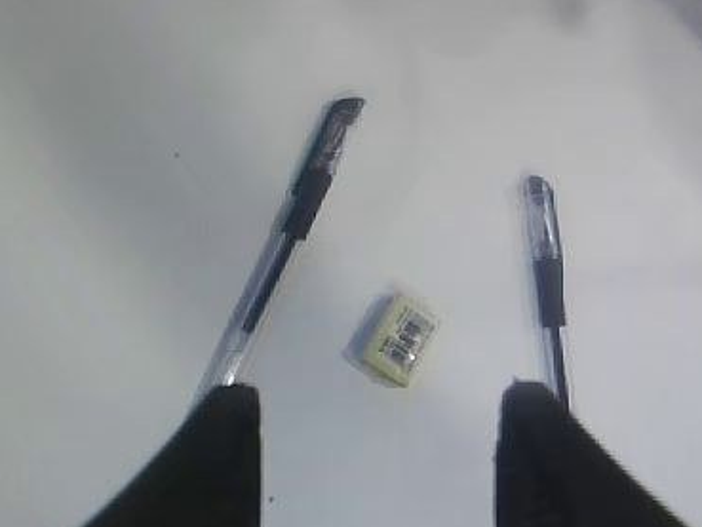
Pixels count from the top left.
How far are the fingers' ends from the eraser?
25 cm
